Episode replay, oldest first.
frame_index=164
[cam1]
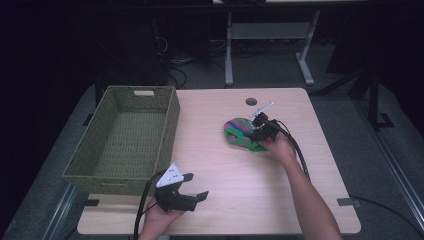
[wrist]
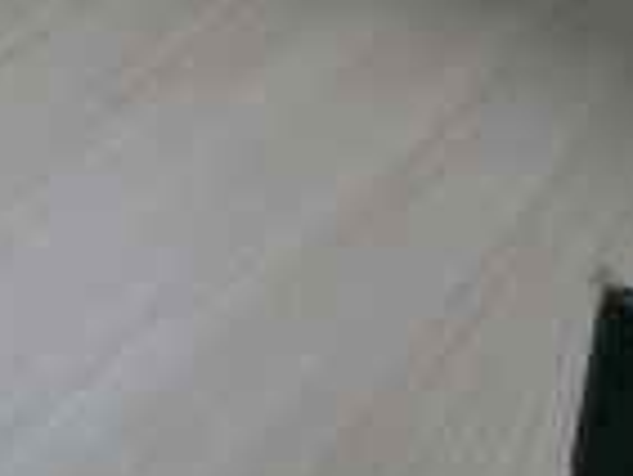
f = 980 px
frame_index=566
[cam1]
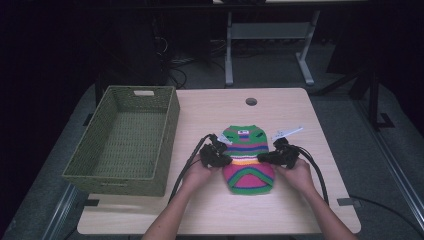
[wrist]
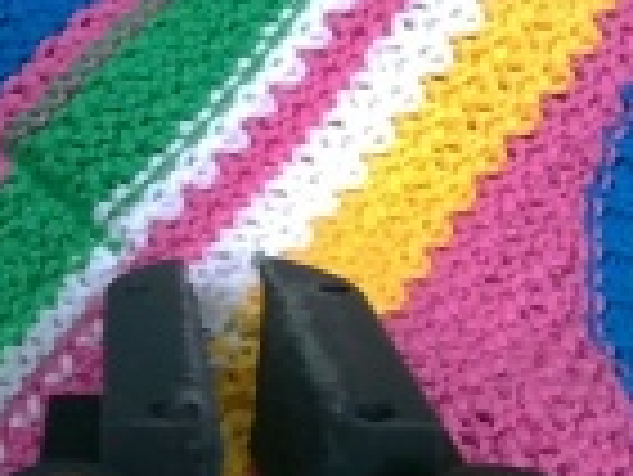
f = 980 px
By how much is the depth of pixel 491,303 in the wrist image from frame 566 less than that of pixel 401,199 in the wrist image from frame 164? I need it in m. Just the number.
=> 0.131
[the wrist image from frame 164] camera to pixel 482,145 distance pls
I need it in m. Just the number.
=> 0.258
